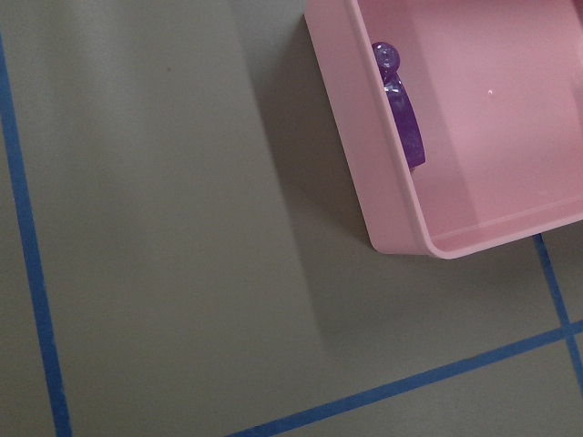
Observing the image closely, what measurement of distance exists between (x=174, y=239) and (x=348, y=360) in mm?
162

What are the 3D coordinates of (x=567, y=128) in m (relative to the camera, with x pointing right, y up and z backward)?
(0.259, 0.087, -0.396)

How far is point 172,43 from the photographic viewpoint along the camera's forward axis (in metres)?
0.339

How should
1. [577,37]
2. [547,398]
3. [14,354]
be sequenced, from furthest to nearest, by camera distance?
1. [577,37]
2. [547,398]
3. [14,354]

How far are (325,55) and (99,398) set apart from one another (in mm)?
301

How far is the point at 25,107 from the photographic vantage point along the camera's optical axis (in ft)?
1.020

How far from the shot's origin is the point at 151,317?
1.007ft

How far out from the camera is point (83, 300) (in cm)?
30.0

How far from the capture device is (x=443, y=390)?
339 millimetres

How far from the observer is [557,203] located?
0.380m

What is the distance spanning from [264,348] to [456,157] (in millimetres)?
229

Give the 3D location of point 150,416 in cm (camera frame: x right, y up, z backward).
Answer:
(-9.9, -13.8, -29.7)

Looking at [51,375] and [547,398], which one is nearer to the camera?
[51,375]

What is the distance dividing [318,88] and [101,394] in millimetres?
286

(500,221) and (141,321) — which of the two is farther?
(500,221)

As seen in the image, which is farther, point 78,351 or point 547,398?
point 547,398

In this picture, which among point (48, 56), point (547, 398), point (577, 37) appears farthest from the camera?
point (577, 37)

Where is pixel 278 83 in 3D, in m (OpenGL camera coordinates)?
(-0.011, 0.114, -0.351)

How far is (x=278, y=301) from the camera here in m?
0.325

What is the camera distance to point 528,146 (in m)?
0.385

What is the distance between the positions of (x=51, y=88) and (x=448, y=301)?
0.353 m

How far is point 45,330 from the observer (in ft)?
0.961

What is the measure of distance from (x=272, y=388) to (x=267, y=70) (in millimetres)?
252
